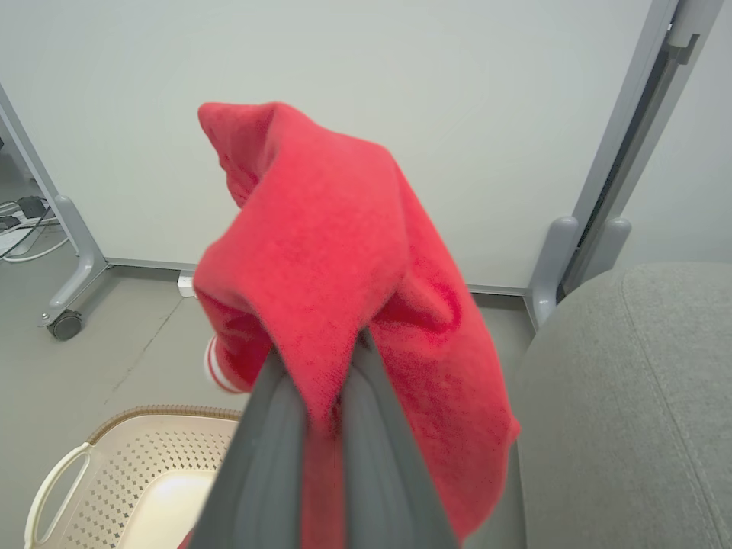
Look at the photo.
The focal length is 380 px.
**Question:** What's the distance to the point at (713, 200) from the camera position? Answer in cm.
**Answer:** around 57.2 cm

**Question:** The point at (604, 351) is less than 62 cm from camera, true?
**Answer:** yes

**Question:** So is the point at (605, 200) further from the camera than 26 cm, would you say?
**Answer:** yes

**Question:** Tell me how far into the scene the point at (189, 325) sits, measured from the camera. Answer in cm.
**Answer:** around 74.1 cm

**Question:** Need depth of the point at (107, 156) from the camera. Answer in cm.
**Answer:** around 61.3 cm

**Question:** Measure the straight-line distance from the point at (723, 341) to the point at (713, 200). Answer in cm.
**Answer:** around 40.7 cm

